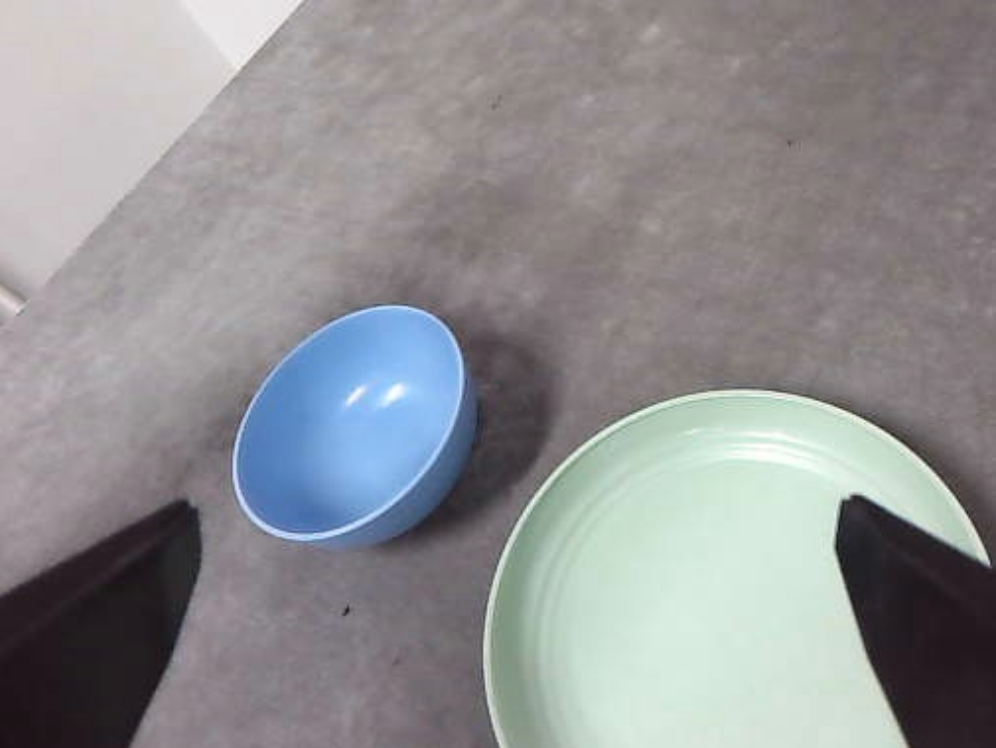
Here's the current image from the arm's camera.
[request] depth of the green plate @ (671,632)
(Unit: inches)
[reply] 14.5 inches
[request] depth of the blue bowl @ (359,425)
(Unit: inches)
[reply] 20.1 inches
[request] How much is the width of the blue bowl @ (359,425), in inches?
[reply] 5.2 inches
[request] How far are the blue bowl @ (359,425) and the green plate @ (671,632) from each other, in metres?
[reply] 0.219 metres
